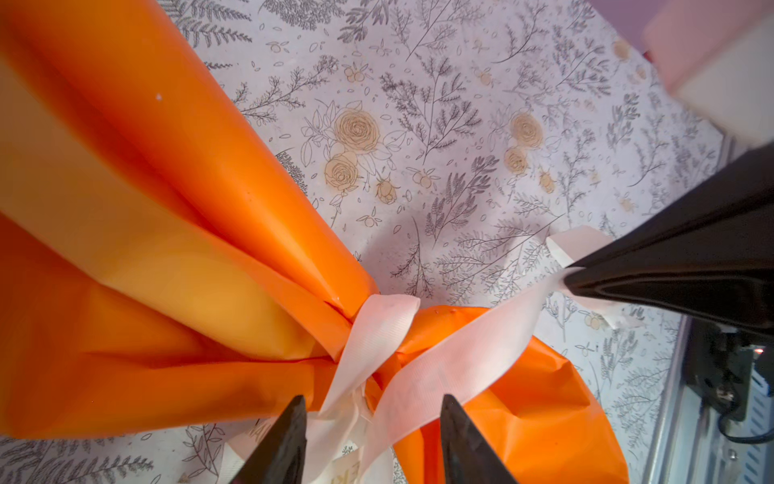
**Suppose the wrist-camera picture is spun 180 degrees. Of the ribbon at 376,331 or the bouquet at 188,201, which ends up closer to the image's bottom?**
the bouquet

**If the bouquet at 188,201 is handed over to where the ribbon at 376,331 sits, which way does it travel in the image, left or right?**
right

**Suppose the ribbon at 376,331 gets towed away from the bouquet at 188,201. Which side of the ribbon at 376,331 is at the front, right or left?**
right

